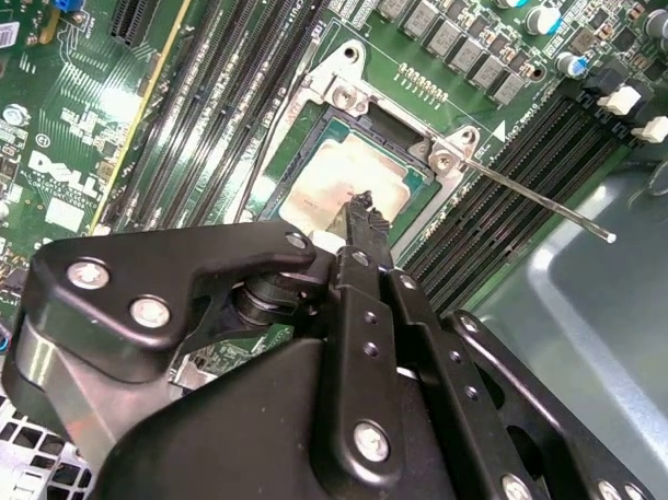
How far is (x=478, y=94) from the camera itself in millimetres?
162

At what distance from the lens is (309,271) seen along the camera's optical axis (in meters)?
0.12

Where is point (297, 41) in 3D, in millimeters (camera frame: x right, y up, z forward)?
(-13, 72, 148)

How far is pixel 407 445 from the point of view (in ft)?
0.25

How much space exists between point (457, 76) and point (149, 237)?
0.12 m

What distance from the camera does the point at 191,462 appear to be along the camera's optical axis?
5.5cm

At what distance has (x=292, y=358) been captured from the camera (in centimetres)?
8.2

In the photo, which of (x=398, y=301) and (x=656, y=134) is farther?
(x=656, y=134)

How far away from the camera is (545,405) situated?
0.340ft

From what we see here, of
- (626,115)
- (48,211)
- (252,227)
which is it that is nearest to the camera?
(252,227)

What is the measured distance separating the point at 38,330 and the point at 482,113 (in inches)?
6.20

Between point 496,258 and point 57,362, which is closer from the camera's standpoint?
point 57,362

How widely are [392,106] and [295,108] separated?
0.04m

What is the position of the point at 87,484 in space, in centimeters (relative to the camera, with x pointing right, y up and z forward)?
(-13.3, -12.7, 22.9)

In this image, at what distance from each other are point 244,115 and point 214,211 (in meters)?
0.04

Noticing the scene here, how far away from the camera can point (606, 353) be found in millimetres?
156

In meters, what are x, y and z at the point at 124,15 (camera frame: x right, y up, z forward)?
(-0.066, 0.074, 0.134)

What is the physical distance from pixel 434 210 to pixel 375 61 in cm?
6.6

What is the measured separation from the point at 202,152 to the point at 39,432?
194 millimetres

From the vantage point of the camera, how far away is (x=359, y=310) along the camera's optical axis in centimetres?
9.6

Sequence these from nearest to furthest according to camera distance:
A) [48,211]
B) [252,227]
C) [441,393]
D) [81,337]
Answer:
[81,337] → [441,393] → [252,227] → [48,211]

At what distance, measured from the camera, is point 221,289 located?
0.325ft

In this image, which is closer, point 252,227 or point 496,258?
point 252,227
